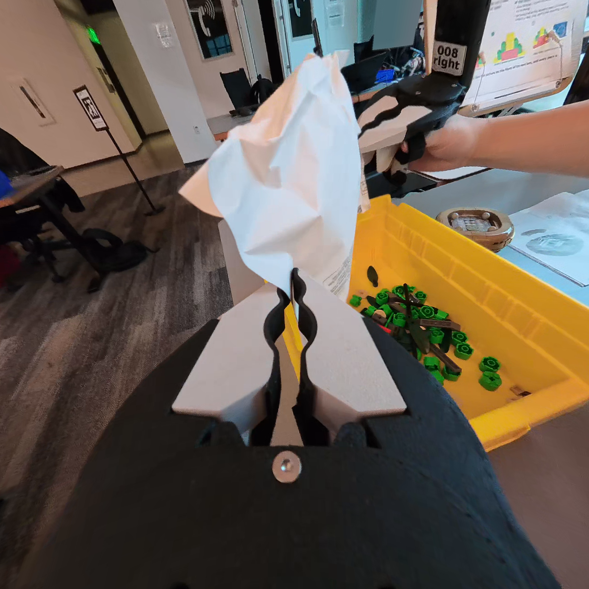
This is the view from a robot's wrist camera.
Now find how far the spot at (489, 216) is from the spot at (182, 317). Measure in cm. Somewhere around 147.1 centimeters.
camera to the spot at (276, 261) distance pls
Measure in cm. 12.1 centimeters.
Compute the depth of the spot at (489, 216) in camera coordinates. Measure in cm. 37.1 centimeters from the camera.
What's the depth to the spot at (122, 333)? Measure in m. Roughly 1.458 meters from the viewpoint.
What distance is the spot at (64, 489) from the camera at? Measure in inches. 35.5 inches, roughly.
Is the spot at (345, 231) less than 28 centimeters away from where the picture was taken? yes
